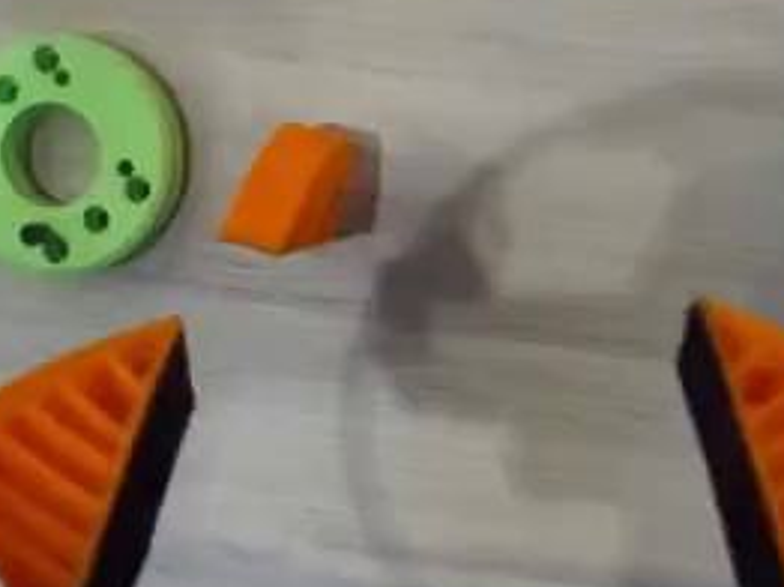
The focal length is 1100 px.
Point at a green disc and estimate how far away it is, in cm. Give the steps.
Location: (79, 76)
Opposite edges: (61, 37), (61, 271)
Span in the image = 271 − 37 = 234 px
True span ≈ 8.5 cm
Distance from the camera = focal length × true span / span in the image = 1100 × 8.5 / 234 = 40.0 cm
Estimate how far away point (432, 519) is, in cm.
41.3
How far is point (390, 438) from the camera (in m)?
0.41
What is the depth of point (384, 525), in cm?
41.5
